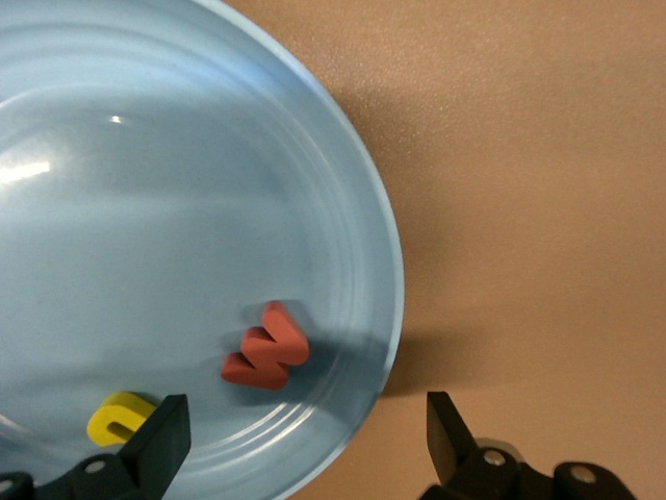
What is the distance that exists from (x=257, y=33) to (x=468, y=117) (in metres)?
0.077

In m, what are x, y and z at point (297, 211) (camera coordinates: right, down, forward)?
(-0.013, -0.014, 0.141)

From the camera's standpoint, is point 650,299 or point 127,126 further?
point 650,299

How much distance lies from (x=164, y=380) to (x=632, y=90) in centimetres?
20.6

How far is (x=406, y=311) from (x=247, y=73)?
10.4 cm

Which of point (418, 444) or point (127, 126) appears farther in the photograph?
point (418, 444)

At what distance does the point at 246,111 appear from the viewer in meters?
0.128

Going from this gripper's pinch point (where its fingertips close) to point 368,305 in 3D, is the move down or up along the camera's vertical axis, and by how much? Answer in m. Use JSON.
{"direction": "up", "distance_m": 0.041}

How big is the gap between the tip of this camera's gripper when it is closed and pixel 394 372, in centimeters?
3.7

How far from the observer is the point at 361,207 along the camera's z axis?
12.8cm

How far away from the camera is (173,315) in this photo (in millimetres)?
152

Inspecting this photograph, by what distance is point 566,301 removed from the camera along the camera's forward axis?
0.166 m

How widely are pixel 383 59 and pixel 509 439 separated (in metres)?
0.172

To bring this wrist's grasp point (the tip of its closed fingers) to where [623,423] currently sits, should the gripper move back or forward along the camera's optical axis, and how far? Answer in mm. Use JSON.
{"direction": "forward", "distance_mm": 24}

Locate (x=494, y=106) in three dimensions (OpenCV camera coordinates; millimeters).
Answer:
(56, -51, 140)

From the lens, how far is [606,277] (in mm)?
164

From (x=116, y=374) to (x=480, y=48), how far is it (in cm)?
18.0

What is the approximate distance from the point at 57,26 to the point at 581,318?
0.213m

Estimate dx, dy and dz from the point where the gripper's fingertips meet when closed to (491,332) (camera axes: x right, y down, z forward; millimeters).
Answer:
(76, -26, 4)

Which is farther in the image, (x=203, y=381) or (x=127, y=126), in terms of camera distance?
(x=203, y=381)

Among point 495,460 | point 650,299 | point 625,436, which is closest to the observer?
point 495,460

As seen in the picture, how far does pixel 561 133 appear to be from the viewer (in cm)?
14.5

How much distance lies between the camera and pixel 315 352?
0.519 ft

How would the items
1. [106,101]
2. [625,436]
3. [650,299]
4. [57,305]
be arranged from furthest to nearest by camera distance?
[625,436]
[650,299]
[57,305]
[106,101]

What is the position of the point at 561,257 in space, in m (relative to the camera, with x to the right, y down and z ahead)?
(0.090, 0.002, 0.160)

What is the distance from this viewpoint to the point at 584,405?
183mm

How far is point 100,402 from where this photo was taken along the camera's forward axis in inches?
6.35
